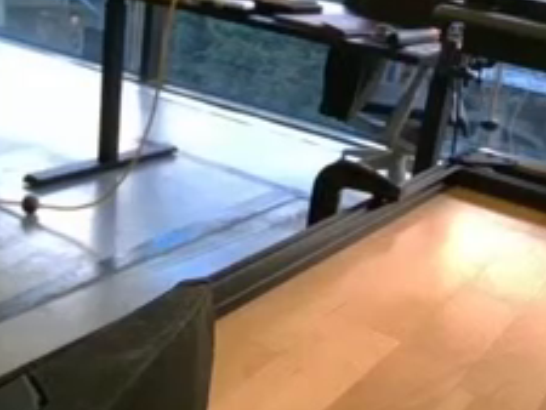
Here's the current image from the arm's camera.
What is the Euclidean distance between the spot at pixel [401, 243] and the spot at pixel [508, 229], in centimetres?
approx 12.6 centimetres
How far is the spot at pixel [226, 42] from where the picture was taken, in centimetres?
It's about 376.1 centimetres away.
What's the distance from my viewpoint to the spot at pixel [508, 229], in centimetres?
71.3 centimetres from the camera.
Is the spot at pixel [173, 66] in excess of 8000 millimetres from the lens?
No.
